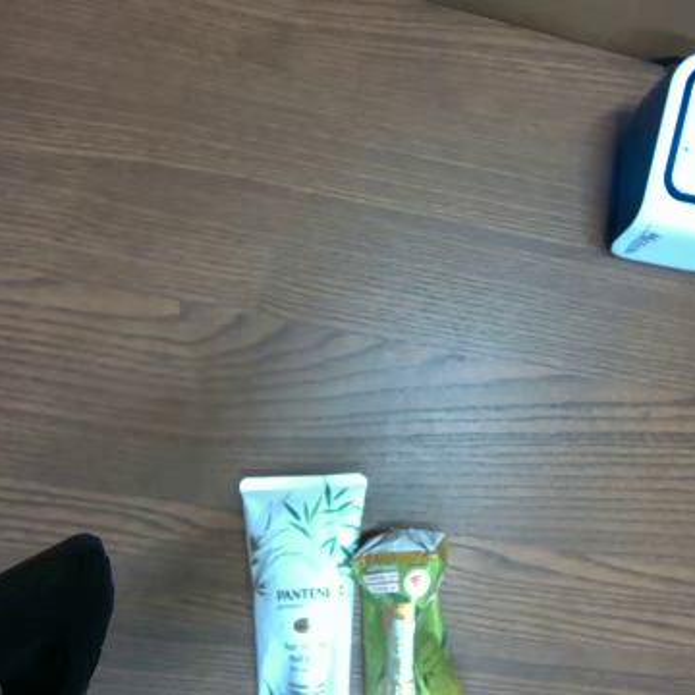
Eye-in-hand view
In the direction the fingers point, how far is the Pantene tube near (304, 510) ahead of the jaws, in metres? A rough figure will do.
0.23
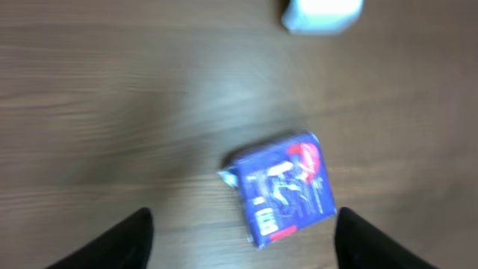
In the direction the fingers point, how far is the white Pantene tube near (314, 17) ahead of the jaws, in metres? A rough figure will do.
0.29
